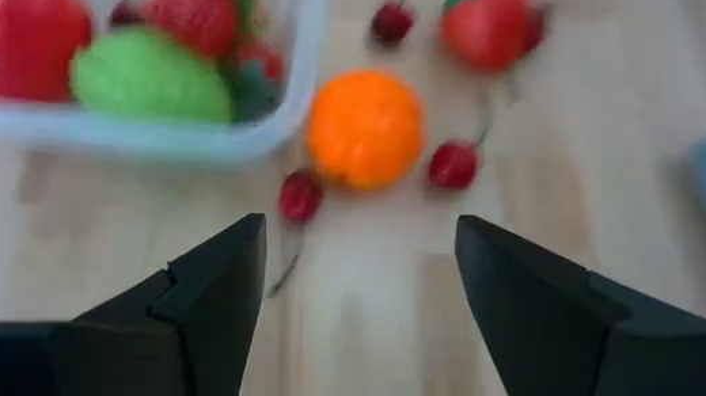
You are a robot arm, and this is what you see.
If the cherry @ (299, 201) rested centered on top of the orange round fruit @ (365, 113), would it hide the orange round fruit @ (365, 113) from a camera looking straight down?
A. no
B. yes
A.

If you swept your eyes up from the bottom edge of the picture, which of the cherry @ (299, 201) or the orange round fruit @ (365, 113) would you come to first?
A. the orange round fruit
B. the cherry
B.

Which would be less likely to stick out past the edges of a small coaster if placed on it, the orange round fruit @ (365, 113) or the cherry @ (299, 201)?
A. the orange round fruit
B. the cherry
B.

